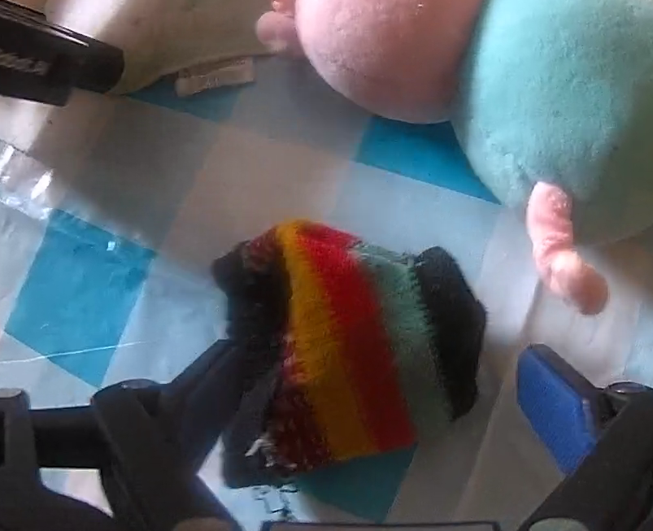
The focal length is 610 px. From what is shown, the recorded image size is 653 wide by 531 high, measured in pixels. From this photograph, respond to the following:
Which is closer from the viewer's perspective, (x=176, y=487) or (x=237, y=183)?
(x=176, y=487)

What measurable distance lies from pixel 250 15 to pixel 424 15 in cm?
11.1

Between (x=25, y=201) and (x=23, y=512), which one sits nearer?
(x=23, y=512)

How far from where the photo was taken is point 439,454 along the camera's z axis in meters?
0.18

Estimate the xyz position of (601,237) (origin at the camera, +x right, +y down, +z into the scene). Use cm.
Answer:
(7.2, -0.7, 14.9)

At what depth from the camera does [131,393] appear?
96mm

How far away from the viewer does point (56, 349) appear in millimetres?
215

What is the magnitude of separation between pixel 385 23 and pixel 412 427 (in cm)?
10.3

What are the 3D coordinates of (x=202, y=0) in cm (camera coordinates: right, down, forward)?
(-5.6, -11.4, 24.3)

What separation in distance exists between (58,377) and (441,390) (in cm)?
14.7

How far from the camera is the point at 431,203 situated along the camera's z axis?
202 mm

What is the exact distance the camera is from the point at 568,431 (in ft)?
0.33

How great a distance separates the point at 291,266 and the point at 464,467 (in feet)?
0.28

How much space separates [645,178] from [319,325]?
87 mm

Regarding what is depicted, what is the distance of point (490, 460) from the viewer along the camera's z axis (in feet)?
0.57

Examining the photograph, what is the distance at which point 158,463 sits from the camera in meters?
0.07

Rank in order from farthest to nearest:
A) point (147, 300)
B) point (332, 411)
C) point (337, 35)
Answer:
point (147, 300)
point (337, 35)
point (332, 411)

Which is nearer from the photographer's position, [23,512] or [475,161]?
[23,512]

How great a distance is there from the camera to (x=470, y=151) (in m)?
0.16

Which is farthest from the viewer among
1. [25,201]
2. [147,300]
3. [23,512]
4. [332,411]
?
[25,201]

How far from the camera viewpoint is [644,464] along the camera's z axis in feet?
0.23

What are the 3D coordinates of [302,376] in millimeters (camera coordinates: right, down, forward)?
(-6, 25, 137)
